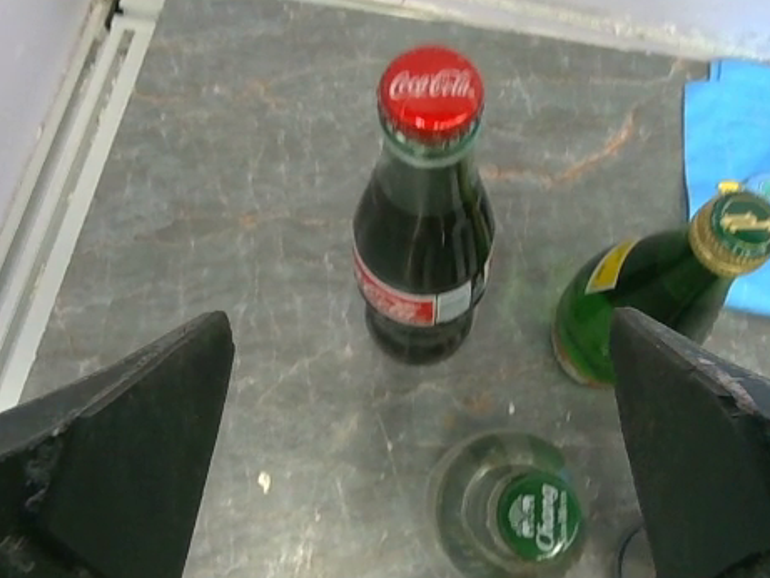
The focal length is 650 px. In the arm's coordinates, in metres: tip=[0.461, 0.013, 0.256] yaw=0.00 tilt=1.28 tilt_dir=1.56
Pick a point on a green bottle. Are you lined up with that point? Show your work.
Green bottle: pixel (675, 274)
Where the gripper would land if lowered straight down: (407, 441)
Offset right in the picture ≈ 0.101 m
Offset up in the picture ≈ 0.045 m
Picture right, in the arm's axes = (cos(yaw), sin(yaw)) = (cos(0.00), sin(0.00)) = (1.000, 0.000)
Picture up, in the arm's axes = (-sin(yaw), cos(yaw)) = (0.000, 1.000)
Move = offset right * picture right + offset up * picture up = 0.101 * (1.000, 0.000) + 0.045 * (0.000, 1.000) = (0.101, 0.045) m
Goal = tip + move = (0.461, 0.013) + (0.101, 0.045) = (0.562, 0.058) m
Distance to move = sqrt(0.101^2 + 0.045^2) = 0.111 m
Lined up (within 0.02 m)? 0.111 >= 0.02, so no
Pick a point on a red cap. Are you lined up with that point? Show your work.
Red cap: pixel (430, 92)
Where the gripper would land if lowered straight down: (407, 441)
Offset right in the picture ≈ 0.003 m
Offset up in the picture ≈ 0.058 m
Picture right, in the arm's axes = (cos(yaw), sin(yaw)) = (cos(0.00), sin(0.00)) = (1.000, 0.000)
Picture up, in the arm's axes = (-sin(yaw), cos(yaw)) = (0.000, 1.000)
Move = offset right * picture right + offset up * picture up = 0.003 * (1.000, 0.000) + 0.058 * (0.000, 1.000) = (0.003, 0.058) m
Goal = tip + move = (0.461, 0.013) + (0.003, 0.058) = (0.464, 0.071) m
Distance to move = sqrt(0.003^2 + 0.058^2) = 0.058 m
Lined up (within 0.02 m)? 0.058 >= 0.02, so no
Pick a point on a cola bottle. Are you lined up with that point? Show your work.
Cola bottle: pixel (423, 218)
Where the gripper would land if lowered straight down: (407, 441)
Offset right in the picture ≈ 0.003 m
Offset up in the picture ≈ 0.047 m
Picture right, in the arm's axes = (cos(yaw), sin(yaw)) = (cos(0.00), sin(0.00)) = (1.000, 0.000)
Picture up, in the arm's axes = (-sin(yaw), cos(yaw)) = (0.000, 1.000)
Move = offset right * picture right + offset up * picture up = 0.003 * (1.000, 0.000) + 0.047 * (0.000, 1.000) = (0.003, 0.047) m
Goal = tip + move = (0.461, 0.013) + (0.003, 0.047) = (0.464, 0.060) m
Distance to move = sqrt(0.003^2 + 0.047^2) = 0.047 m
Lined up (within 0.02 m)? 0.047 >= 0.02, so no
